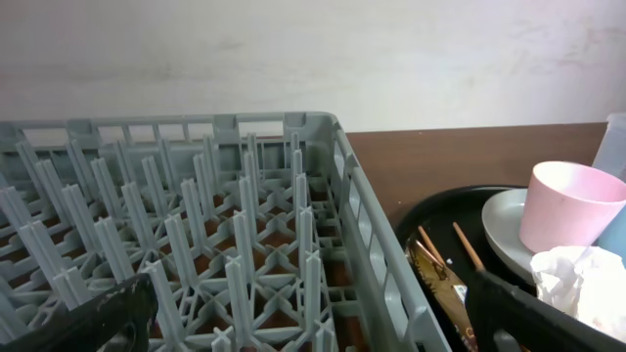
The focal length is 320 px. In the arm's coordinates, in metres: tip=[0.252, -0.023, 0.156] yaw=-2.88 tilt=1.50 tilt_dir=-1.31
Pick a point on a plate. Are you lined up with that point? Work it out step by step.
Plate: at (503, 209)
Spot straight below the gripper: below the image
Gap right in the image ≈ 0.232 m
Gap up in the image ≈ 0.249 m
Image right, in the arm's axes = (cos(yaw), sin(yaw)) = (cos(-2.88), sin(-2.88)) = (-0.966, -0.259)
Image up, in the arm's axes = (-sin(yaw), cos(yaw)) = (0.259, -0.966)
Move = gap right * image right + gap up * image up = 0.232 * (-0.966, -0.259) + 0.249 * (0.259, -0.966) = (-0.160, -0.301) m
Target = tip + move = (0.252, -0.023) + (-0.160, -0.301) = (0.092, -0.324) m
Distance to move = sqrt((-0.160)^2 + (-0.301)^2) = 0.341 m
Lined up (within 0.02 m)? 0.341 >= 0.02, so no
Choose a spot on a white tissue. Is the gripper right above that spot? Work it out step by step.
White tissue: at (579, 273)
Spot straight below the gripper: below the image
Gap right in the image ≈ 0.214 m
Gap up in the image ≈ 0.115 m
Image right, in the arm's axes = (cos(yaw), sin(yaw)) = (cos(-2.88), sin(-2.88)) = (-0.966, -0.259)
Image up, in the arm's axes = (-sin(yaw), cos(yaw)) = (0.259, -0.966)
Move = gap right * image right + gap up * image up = 0.214 * (-0.966, -0.259) + 0.115 * (0.259, -0.966) = (-0.177, -0.167) m
Target = tip + move = (0.252, -0.023) + (-0.177, -0.167) = (0.075, -0.190) m
Distance to move = sqrt((-0.177)^2 + (-0.167)^2) = 0.243 m
Lined up (within 0.02 m)? 0.243 >= 0.02, so no
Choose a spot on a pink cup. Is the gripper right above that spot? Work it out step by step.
Pink cup: at (577, 219)
Spot straight below the gripper: below the image
Gap right in the image ≈ 0.242 m
Gap up in the image ≈ 0.164 m
Image right, in the arm's axes = (cos(yaw), sin(yaw)) = (cos(-2.88), sin(-2.88)) = (-0.966, -0.259)
Image up, in the arm's axes = (-sin(yaw), cos(yaw)) = (0.259, -0.966)
Move = gap right * image right + gap up * image up = 0.242 * (-0.966, -0.259) + 0.164 * (0.259, -0.966) = (-0.191, -0.221) m
Target = tip + move = (0.252, -0.023) + (-0.191, -0.221) = (0.061, -0.244) m
Distance to move = sqrt((-0.191)^2 + (-0.221)^2) = 0.292 m
Lined up (within 0.02 m)? 0.292 >= 0.02, so no
